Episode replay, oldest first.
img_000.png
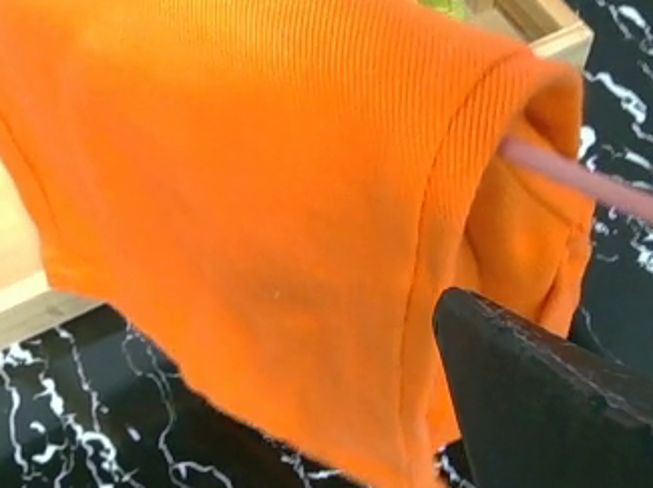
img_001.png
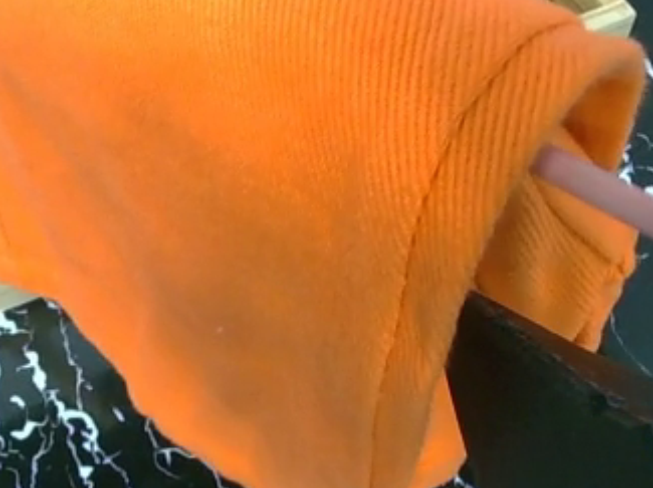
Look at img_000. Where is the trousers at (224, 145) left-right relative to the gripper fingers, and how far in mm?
For the fingers to line up with the trousers at (224, 145), the hand should shift 1 millimetre to the right.
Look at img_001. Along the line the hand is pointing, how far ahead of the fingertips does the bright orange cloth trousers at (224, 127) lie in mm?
Counting only the direction the gripper points, the bright orange cloth trousers at (224, 127) is ahead of the jaw tips by 7 millimetres.
